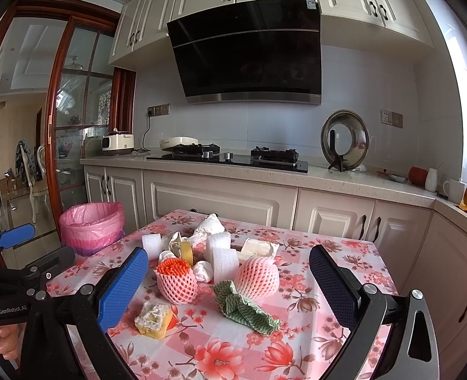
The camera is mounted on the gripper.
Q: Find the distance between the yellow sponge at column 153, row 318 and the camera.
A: It's 25.0cm away.
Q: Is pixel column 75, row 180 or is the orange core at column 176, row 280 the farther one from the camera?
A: Pixel column 75, row 180 is deeper.
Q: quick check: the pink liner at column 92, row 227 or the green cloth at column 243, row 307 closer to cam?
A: The green cloth, it seems.
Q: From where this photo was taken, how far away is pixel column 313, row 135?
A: Roughly 109.7cm.
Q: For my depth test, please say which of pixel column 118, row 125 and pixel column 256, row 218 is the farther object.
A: I'd go with pixel column 118, row 125.
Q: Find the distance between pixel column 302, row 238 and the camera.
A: Its depth is about 61.2cm.
